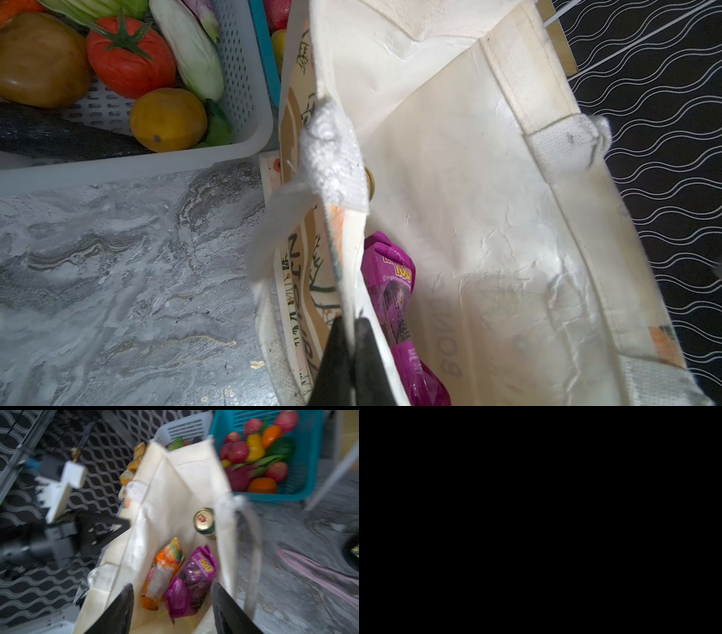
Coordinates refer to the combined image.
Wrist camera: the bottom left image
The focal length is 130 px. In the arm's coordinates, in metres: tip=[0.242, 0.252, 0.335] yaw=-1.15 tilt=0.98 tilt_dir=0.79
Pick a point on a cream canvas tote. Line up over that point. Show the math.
Cream canvas tote: pixel (174, 487)
Where the gripper would land: (225, 581)
Gap right in the picture ≈ -0.057 m
Gap up in the picture ≈ 0.190 m
Picture right, in the arm's axes = (cos(yaw), sin(yaw)) = (cos(-1.15), sin(-1.15)) = (0.408, -0.913)
Picture up, in the arm's axes = (-sin(yaw), cos(yaw)) = (0.913, 0.408)
Move = gap right · picture right + gap up · picture up = -0.057 · (0.408, -0.913) + 0.190 · (0.913, 0.408) = (0.150, 0.130) m
New position = tip + move = (0.242, 0.252) + (0.150, 0.130) = (0.392, 0.382) m
Length of the move = √(0.150² + 0.130²) = 0.198 m
Lined up already (within 0.02 m)? 0.198 ≥ 0.02, so no
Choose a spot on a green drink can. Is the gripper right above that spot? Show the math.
Green drink can: pixel (203, 522)
Where the gripper would land: (225, 581)
Gap right in the picture ≈ -0.019 m
Gap up in the picture ≈ 0.131 m
Picture right, in the arm's axes = (cos(yaw), sin(yaw)) = (cos(-1.15), sin(-1.15)) = (0.408, -0.913)
Picture up, in the arm's axes = (-sin(yaw), cos(yaw)) = (0.913, 0.408)
Move = gap right · picture right + gap up · picture up = -0.019 · (0.408, -0.913) + 0.131 · (0.913, 0.408) = (0.112, 0.071) m
New position = tip + move = (0.242, 0.252) + (0.112, 0.071) = (0.354, 0.323) m
Length of the move = √(0.112² + 0.071²) = 0.133 m
Lined up (within 0.02 m)? 0.133 ≥ 0.02, so no
